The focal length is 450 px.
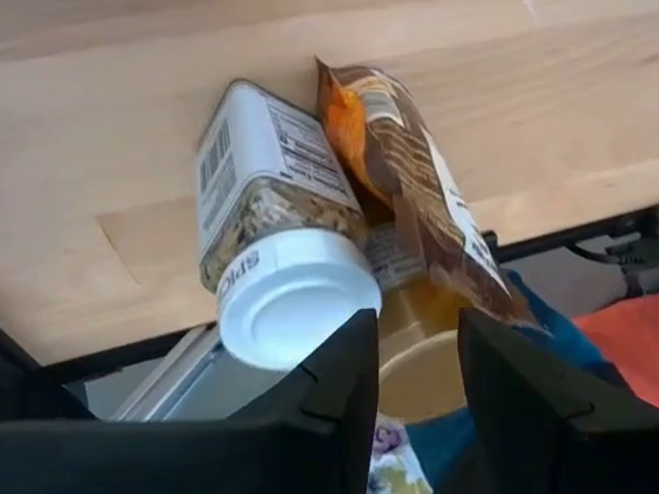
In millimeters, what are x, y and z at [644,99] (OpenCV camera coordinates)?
(176, -83, 232)

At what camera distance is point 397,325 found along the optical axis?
14.1 cm

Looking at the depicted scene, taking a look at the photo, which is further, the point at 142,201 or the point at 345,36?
the point at 142,201

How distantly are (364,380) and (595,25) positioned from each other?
0.684 ft

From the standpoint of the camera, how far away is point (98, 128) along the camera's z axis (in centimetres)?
18.3

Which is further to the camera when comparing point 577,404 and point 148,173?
point 148,173

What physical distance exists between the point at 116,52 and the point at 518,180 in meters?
0.208

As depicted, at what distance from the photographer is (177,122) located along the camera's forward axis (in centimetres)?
18.8

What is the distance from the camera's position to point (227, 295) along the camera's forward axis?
0.112 m

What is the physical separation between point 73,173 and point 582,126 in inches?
9.96

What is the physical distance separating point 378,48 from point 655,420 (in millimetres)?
170

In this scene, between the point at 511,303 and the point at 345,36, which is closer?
the point at 511,303

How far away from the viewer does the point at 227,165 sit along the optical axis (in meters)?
0.145

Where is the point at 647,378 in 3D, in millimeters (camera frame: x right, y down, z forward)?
(1180, 488, 1530)

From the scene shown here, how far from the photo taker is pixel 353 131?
15.1cm

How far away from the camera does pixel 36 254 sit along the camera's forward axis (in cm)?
21.6

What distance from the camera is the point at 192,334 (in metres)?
0.271
